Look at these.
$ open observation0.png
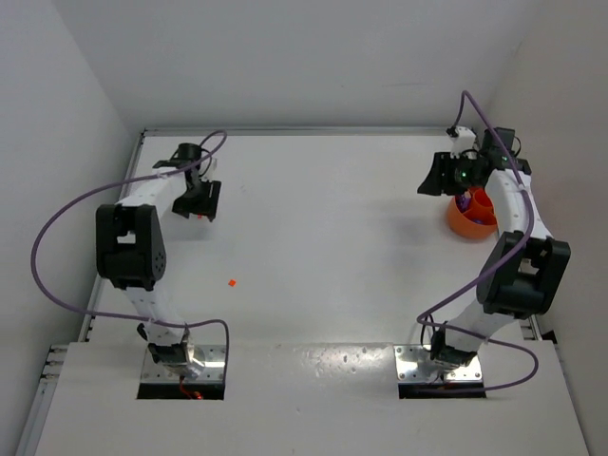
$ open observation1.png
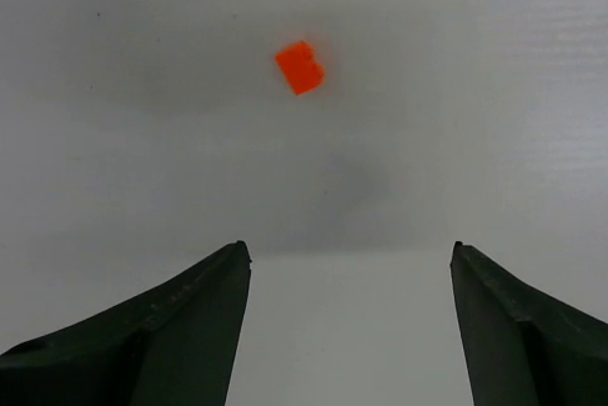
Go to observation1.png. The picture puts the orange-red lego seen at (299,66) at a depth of 0.173 metres.
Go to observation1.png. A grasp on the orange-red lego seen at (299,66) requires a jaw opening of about 0.014 metres.
